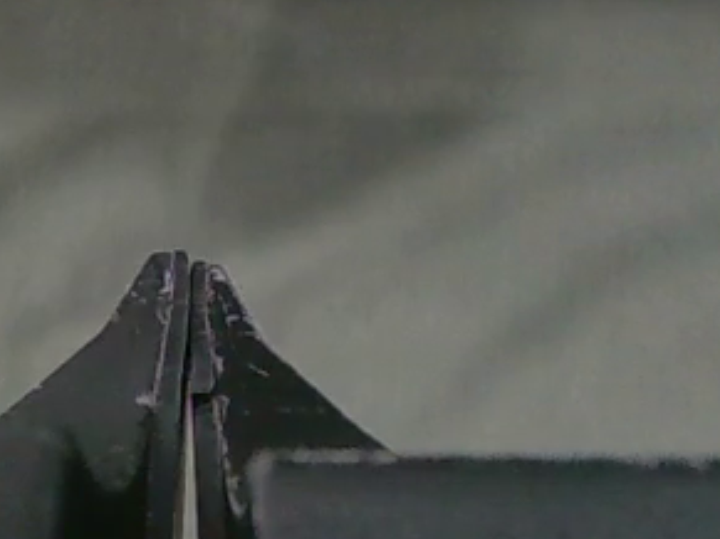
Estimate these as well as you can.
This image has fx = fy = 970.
Does the spot at column 545, row 221 lie beyond 30 cm of the camera?
Answer:
nope
How far off is the spot at column 303, row 13 from the spot at column 117, row 399? Use centimetres. Roughly is fine. Answer in a sentence.
Answer:
The distance separating the spot at column 117, row 399 and the spot at column 303, row 13 is roughly 7 cm.
Checking: how far is the spot at column 634, row 90 from my camera right now? Use centimetres. Roughly is fine. Answer in a sentence.
Answer:
The camera is separated from the spot at column 634, row 90 by 14 cm.
Work out how far the spot at column 241, row 327 is from the spot at column 545, row 221. Use centimetres. Roughly is fine. Answer in a sentence.
Answer:
The spot at column 241, row 327 and the spot at column 545, row 221 sit about 7 cm from each other.
checking depth order, the spot at column 659, row 305 or the spot at column 303, row 13 nearer the camera? Answer in a sentence.
Answer:
In the comparison between the spot at column 659, row 305 and the spot at column 303, row 13, the closer to the camera is the spot at column 303, row 13.
Out of the spot at column 241, row 327 and the spot at column 288, row 67, which one is the farther away? Answer in a sentence.
Answer:
Comparing how far the spot at column 241, row 327 and the spot at column 288, row 67 are from the camera, the farther is the spot at column 288, row 67.
